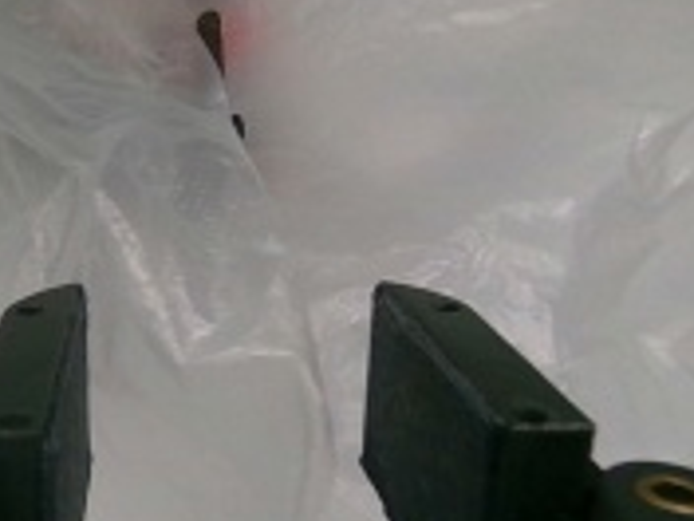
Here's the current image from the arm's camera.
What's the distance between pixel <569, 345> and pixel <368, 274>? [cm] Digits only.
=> 5.7
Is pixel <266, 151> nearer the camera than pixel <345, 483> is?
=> No
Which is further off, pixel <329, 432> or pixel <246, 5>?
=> pixel <246, 5>
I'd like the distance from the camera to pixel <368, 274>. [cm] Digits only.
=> 26.1
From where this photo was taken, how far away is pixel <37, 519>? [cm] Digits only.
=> 6.8
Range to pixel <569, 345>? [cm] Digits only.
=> 25.1
